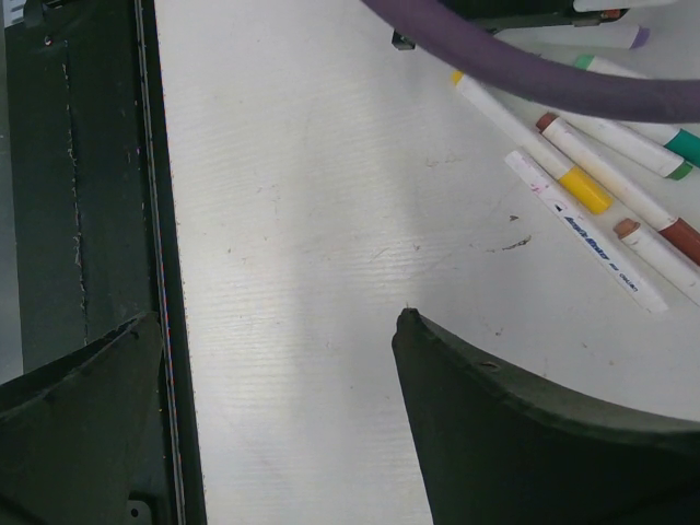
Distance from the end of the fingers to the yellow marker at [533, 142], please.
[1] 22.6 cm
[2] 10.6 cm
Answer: 1
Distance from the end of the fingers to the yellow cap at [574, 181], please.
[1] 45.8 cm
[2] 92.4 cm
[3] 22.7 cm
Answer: 3
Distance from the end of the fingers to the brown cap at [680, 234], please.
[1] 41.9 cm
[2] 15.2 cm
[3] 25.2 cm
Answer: 3
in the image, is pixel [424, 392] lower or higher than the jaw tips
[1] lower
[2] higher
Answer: 1
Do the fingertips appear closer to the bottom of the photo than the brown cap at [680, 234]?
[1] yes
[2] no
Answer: 1
